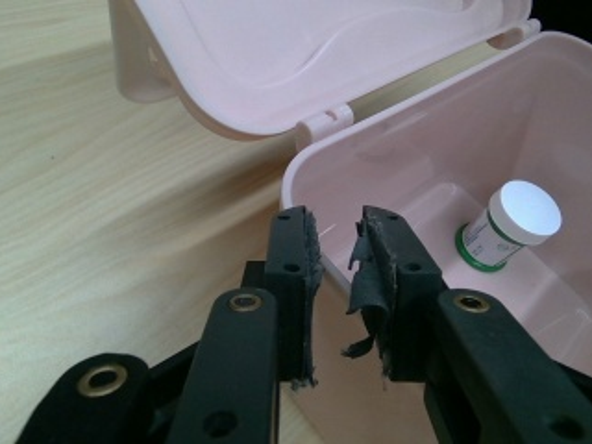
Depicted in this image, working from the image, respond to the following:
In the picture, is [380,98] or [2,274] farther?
[380,98]

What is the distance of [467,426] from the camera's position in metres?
0.064

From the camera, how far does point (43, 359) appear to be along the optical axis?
7.61 inches

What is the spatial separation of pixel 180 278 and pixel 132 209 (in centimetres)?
5.5

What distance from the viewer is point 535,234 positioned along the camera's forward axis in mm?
227

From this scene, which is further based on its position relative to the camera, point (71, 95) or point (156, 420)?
point (71, 95)

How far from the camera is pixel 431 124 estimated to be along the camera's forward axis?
199 mm

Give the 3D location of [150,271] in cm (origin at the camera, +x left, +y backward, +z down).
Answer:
(8.2, -22.8, 2.8)

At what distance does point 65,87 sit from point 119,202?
10.9cm

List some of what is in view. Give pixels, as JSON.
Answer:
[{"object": "green band", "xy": [481, 267]}]

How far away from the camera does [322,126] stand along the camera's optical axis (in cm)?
11.9

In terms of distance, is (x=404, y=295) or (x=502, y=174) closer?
(x=404, y=295)

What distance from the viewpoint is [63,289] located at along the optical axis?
212 millimetres

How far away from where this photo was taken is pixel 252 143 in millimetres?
296

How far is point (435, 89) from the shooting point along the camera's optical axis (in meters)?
0.167

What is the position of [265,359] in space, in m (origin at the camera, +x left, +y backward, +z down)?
(0.004, -0.058, 0.020)

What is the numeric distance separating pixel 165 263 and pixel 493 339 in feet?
0.659

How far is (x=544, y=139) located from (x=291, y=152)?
167 mm
